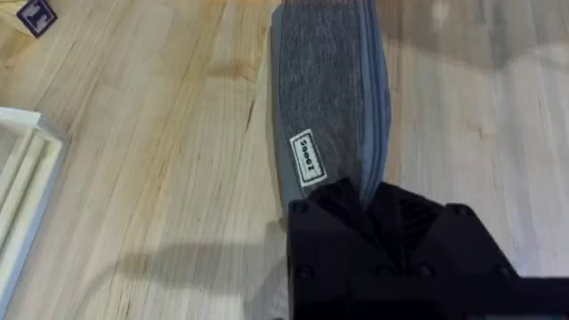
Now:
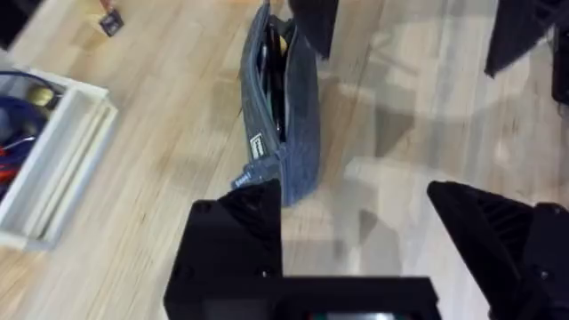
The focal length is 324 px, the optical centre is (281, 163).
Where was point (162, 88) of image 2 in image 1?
[127, 102]
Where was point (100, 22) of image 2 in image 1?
[20, 15]
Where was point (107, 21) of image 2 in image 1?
[30, 14]
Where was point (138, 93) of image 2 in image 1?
[91, 114]
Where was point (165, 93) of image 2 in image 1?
[134, 109]
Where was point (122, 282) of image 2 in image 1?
out of view
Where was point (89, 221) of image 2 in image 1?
out of view
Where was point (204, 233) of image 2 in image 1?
on the gripper
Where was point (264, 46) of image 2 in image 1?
moved
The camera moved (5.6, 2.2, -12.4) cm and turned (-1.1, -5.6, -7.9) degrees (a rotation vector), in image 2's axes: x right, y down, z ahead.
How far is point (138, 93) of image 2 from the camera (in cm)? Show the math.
Same point in image 1: (91, 114)
Lens distortion: small
Corrected for the turn = (91, 114) rotated by (1.1, 5.6, 7.9) degrees = (139, 88)
Shift in y = 88 - 93 = -5 px, too small to triangulate
Depth by eye ≈ 40.8 cm
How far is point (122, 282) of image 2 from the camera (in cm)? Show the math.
Same point in image 1: out of view, so can't triangulate
Depth by eye ≈ 33.9 cm
